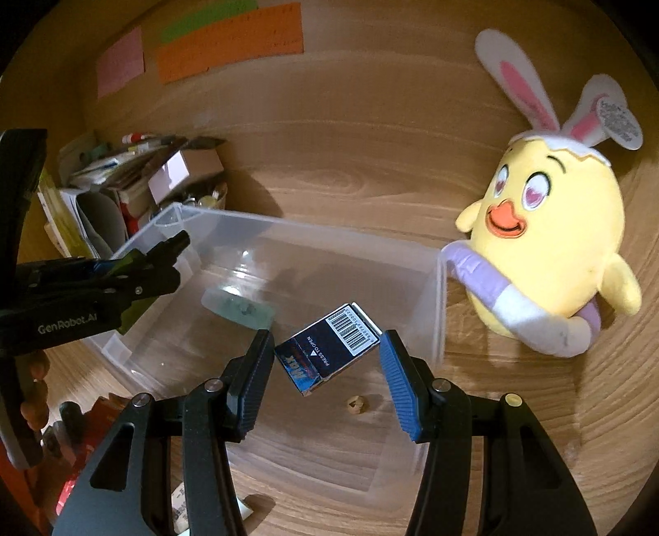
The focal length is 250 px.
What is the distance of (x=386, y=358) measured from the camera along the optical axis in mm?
106

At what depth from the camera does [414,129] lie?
0.215m

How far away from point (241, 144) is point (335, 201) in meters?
0.137

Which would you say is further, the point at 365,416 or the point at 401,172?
the point at 401,172

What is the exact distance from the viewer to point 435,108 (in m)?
0.193

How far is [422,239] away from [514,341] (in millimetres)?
165

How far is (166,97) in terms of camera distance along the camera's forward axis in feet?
0.764

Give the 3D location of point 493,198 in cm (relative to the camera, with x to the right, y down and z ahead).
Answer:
(13.7, -6.1, 16.8)

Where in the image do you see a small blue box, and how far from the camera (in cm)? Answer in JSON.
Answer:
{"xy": [330, 350], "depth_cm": 11.9}

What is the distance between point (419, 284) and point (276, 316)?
12.3 cm

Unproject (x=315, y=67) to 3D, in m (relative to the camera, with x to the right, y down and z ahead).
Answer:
(-0.009, -0.206, 0.193)

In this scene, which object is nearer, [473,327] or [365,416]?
[365,416]

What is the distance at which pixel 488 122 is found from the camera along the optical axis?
0.595 ft

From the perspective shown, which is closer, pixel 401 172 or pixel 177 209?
pixel 177 209

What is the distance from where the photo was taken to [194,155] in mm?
243

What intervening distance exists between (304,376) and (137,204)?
0.299m

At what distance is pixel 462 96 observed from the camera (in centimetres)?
17.4

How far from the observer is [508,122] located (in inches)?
6.75
